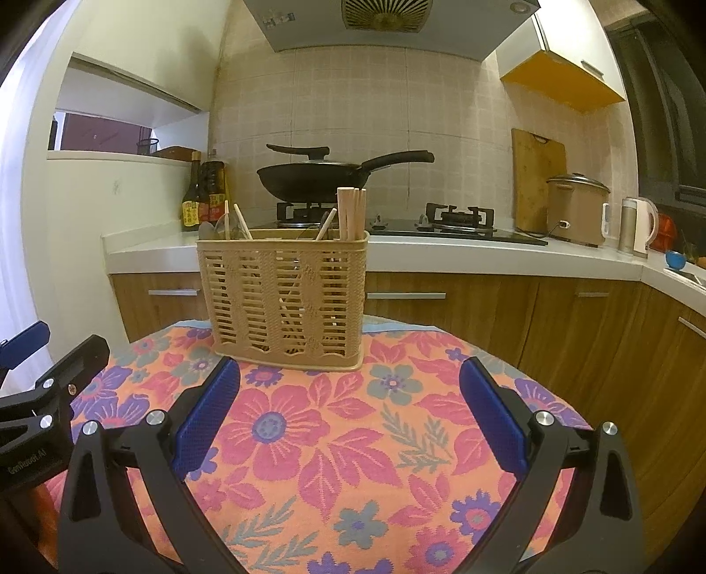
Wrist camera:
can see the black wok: YES.
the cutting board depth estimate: 91.4 centimeters.
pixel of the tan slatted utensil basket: [287, 300]
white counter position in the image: [441, 254]
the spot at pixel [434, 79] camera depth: 83.1 centimeters.
